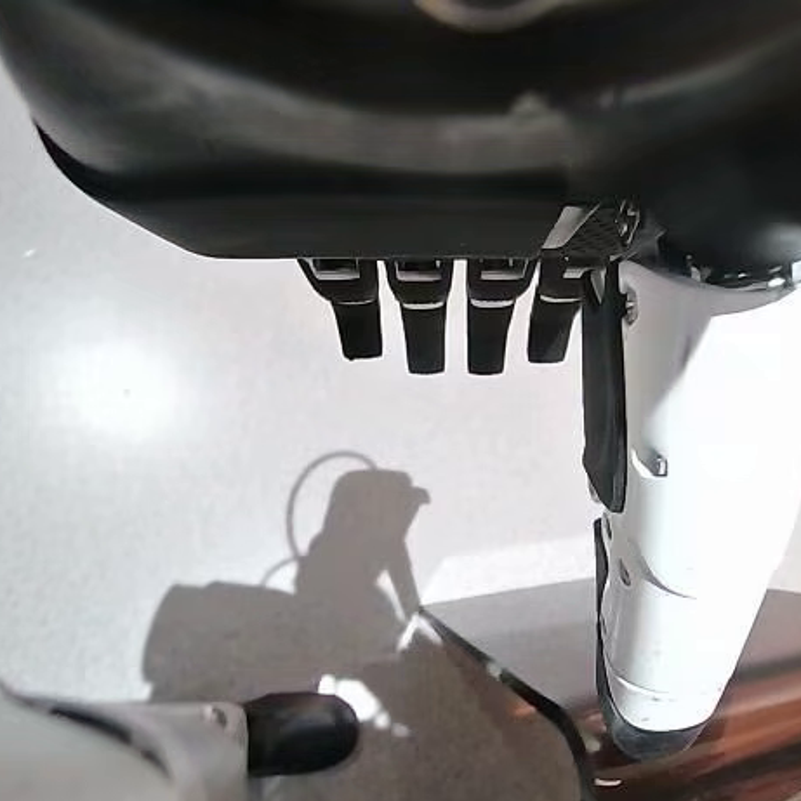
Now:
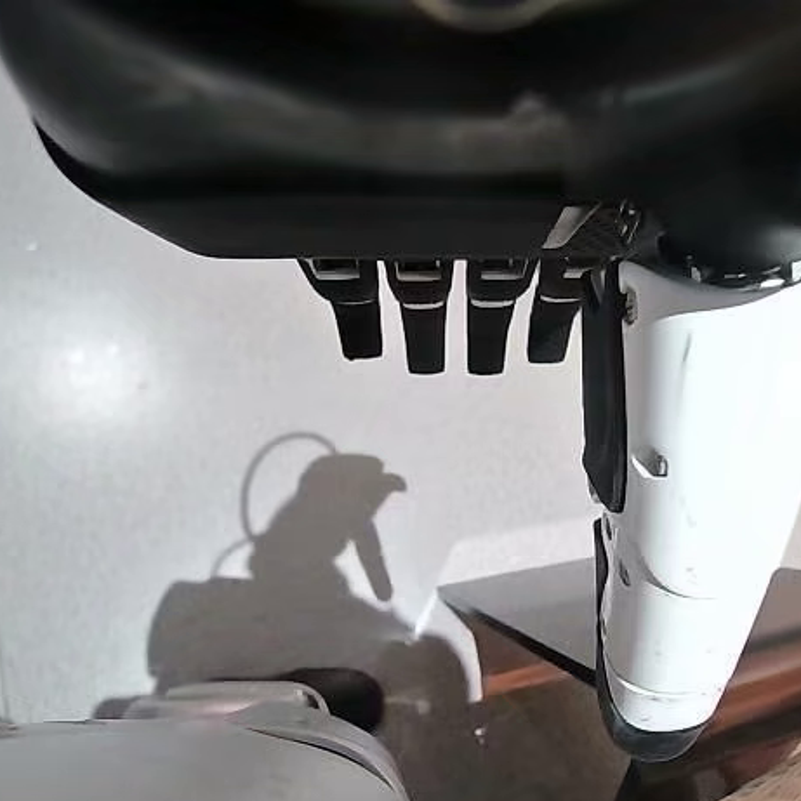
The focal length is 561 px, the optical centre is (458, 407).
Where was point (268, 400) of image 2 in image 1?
[254, 408]
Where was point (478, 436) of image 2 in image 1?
[471, 450]
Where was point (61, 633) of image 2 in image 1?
[28, 642]
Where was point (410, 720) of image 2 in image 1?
[386, 749]
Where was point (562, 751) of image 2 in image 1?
[551, 790]
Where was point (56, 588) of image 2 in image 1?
[26, 594]
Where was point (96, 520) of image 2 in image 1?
[72, 526]
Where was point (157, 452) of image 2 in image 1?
[138, 459]
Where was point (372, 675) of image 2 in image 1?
[347, 699]
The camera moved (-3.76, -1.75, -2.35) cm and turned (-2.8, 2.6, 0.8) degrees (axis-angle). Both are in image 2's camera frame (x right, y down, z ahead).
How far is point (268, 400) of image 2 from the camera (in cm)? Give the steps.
Same point in image 1: (254, 408)
Lens distortion: small
Without the rotation = (254, 408) rotated by (2.8, -2.6, -0.8) degrees = (224, 383)
Disparity in x = 224 - 268 = -44 px
Pixels from centre = 224 - 458 = -234 px
Depth = (focal length * move right - pixels from centre * move ahead) / disparity = (561 * (-3.76) - (-234) * (-2.35)) / (-44) = (-2109.36 - 549.9) / (-44) = -2659.26 / (-44) = 60.4 cm
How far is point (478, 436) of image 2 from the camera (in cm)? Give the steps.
Same point in image 1: (471, 450)
Lens distortion: small
Without the rotation = (471, 450) rotated by (2.8, -2.6, -0.8) degrees = (446, 422)
Disparity in x = 446 - 478 = -32 px
Pixels from centre = 446 - 458 = -12 px
Depth = (focal length * move right - pixels from centre * move ahead) / disparity = (561 * (-3.76) - (-12) * (-2.35)) / (-32) = (-2109.36 - 28.2) / (-32) = -2137.56 / (-32) = 66.8 cm
